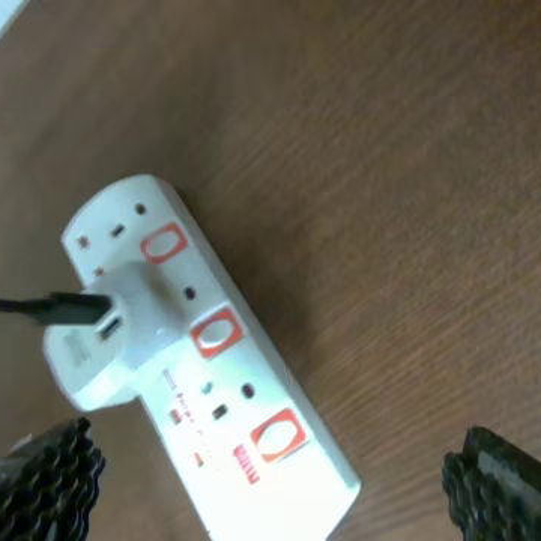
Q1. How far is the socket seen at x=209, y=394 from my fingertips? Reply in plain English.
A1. The socket seen at x=209, y=394 sits 13.7 centimetres from the gripper's fingertips.

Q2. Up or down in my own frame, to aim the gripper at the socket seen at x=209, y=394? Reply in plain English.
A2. In the gripper frame, pointing straight at the socket seen at x=209, y=394 requires the gripper to move down.

